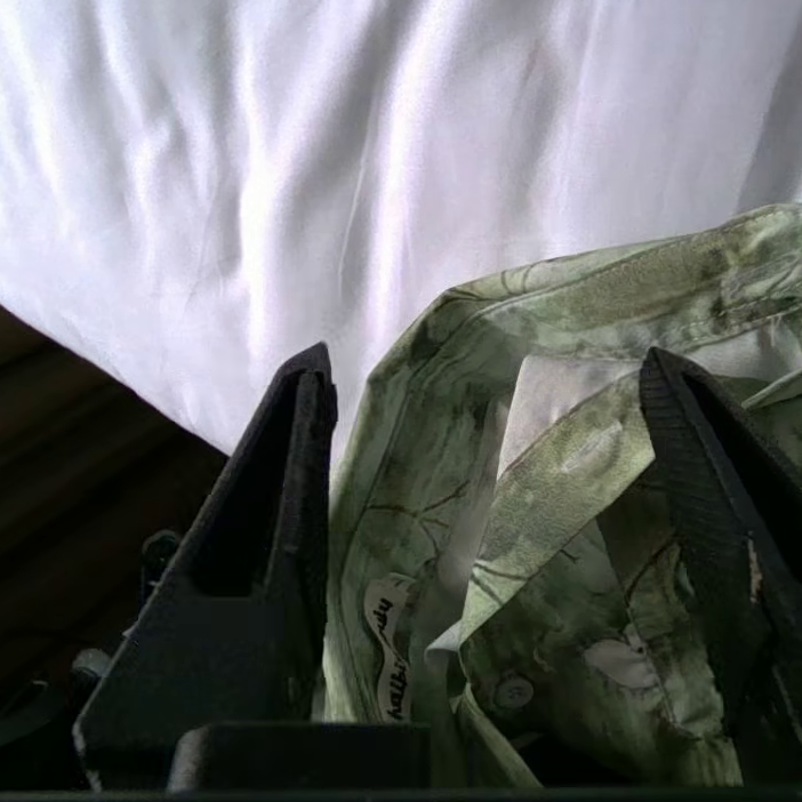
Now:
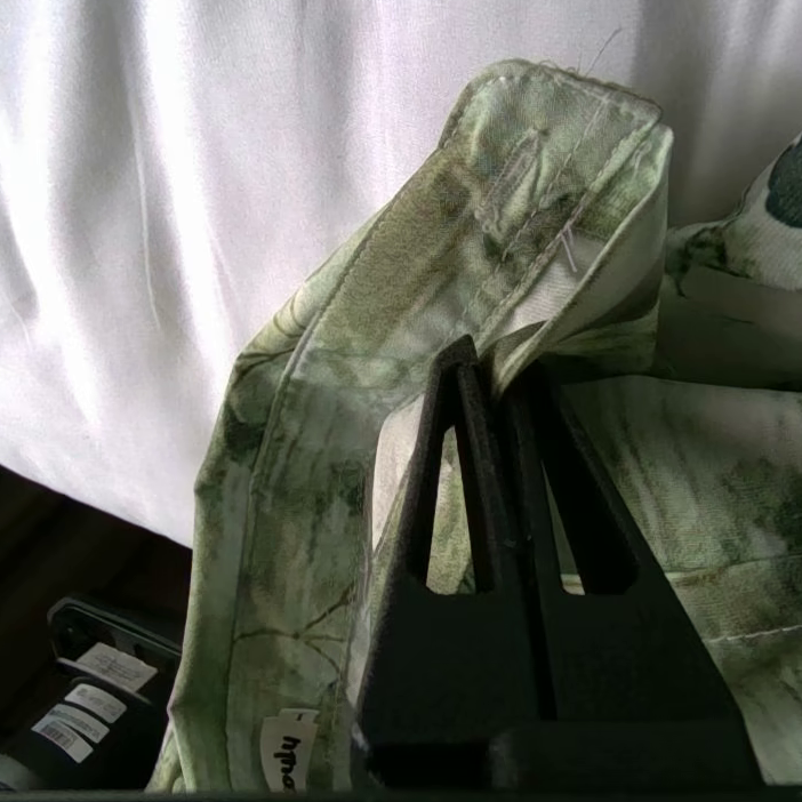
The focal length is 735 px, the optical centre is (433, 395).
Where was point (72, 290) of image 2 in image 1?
[274, 258]
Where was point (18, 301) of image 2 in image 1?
[224, 260]
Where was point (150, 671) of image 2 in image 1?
hidden
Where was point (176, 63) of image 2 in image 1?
[417, 102]
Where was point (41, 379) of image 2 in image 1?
[221, 327]
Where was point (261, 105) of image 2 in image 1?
[475, 141]
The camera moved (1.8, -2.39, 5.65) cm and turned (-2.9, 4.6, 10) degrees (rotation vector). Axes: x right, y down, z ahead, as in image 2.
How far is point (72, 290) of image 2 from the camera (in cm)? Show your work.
Match in image 1: (274, 258)
Lens distortion: small
Corrected for the turn = (274, 258) rotated by (2.9, -4.6, -10) degrees = (184, 252)
Shift in x = 184 - 72 = 112 px
Pixels from centre = 184 - 433 = -249 px
Depth = (focal length * move right - pixels from centre * move ahead) / shift = (735 * 1.8 - (-249) * 5.65) / 112 = (1323 - (-1406.85)) / 112 = 2729.85 / 112 = 24.4 cm
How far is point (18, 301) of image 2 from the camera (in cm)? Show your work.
Match in image 1: (224, 260)
Lens distortion: small
Corrected for the turn = (224, 260) rotated by (2.9, -4.6, -10) degrees = (132, 262)
Shift in x = 132 - 18 = 114 px
Pixels from centre = 132 - 433 = -301 px
Depth = (focal length * move right - pixels from centre * move ahead) / shift = (735 * 1.8 - (-301) * 5.65) / 114 = (1323 - (-1700.65)) / 114 = 3023.65 / 114 = 26.5 cm
